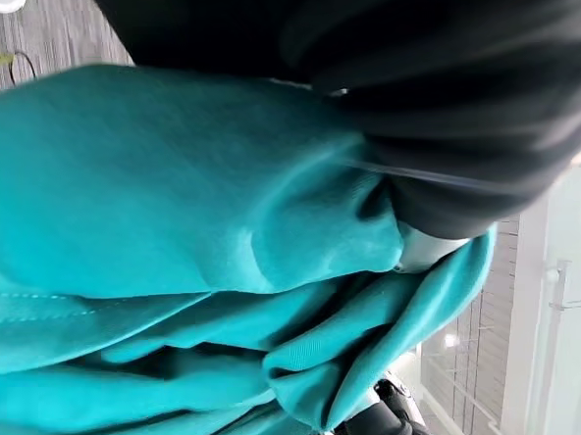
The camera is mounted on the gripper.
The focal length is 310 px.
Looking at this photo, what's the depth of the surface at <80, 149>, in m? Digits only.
0.084
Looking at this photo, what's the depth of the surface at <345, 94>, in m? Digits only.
0.077
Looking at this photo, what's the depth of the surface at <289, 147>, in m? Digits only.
0.079
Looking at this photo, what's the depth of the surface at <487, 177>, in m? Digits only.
0.064
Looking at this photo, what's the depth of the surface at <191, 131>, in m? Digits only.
0.082
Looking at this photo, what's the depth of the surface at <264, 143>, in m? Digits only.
0.081
